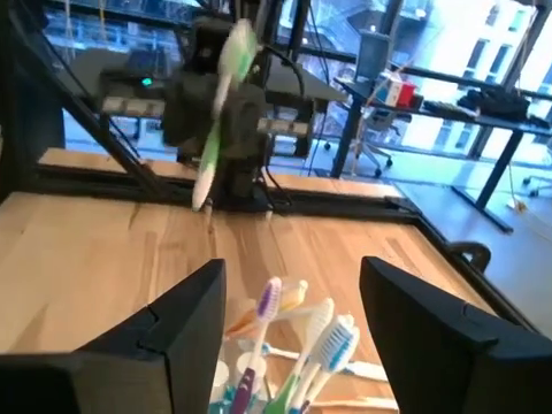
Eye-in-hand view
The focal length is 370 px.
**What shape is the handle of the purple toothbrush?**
Long and slender

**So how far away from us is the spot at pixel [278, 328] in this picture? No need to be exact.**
440 millimeters

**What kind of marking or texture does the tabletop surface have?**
Wood grain

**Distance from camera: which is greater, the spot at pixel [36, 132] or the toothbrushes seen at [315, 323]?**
the spot at pixel [36, 132]

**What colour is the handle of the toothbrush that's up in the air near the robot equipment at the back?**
Green and white

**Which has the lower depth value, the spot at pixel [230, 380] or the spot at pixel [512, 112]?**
the spot at pixel [230, 380]

